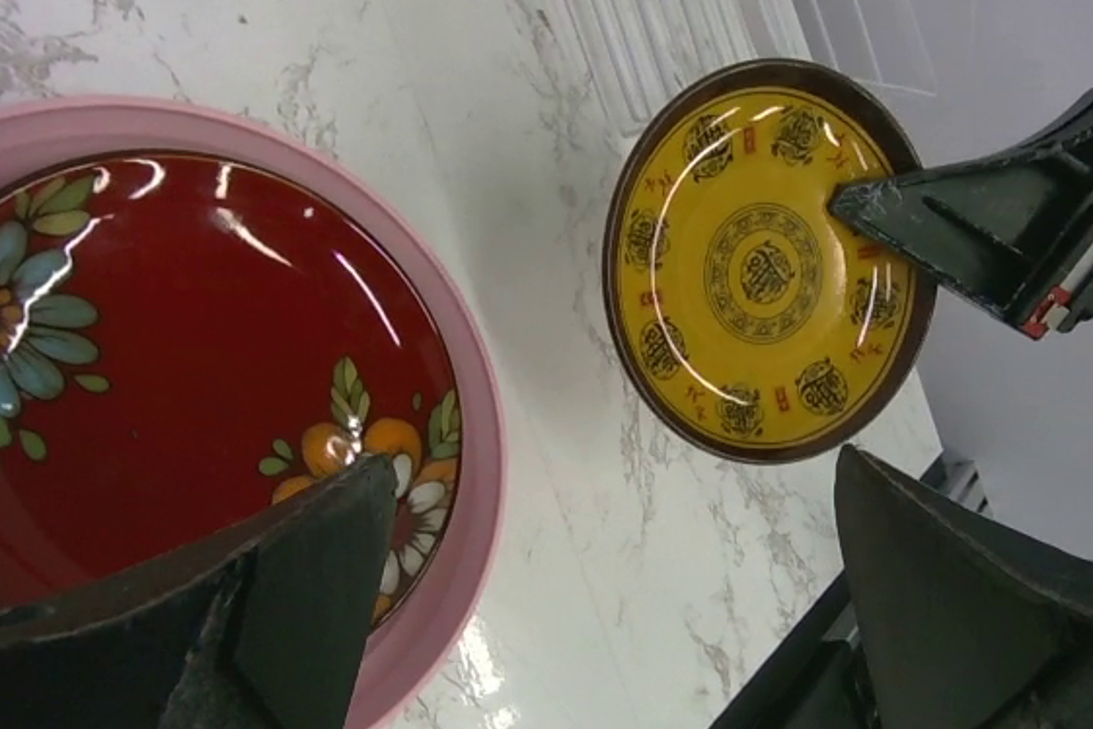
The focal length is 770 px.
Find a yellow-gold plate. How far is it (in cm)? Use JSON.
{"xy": [766, 324], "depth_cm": 29.7}
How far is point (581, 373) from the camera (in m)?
0.374
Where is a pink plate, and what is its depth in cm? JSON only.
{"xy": [37, 137], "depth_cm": 19.7}
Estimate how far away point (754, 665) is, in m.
0.424
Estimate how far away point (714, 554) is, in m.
0.420
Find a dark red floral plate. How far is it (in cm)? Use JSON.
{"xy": [203, 342], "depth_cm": 22.9}
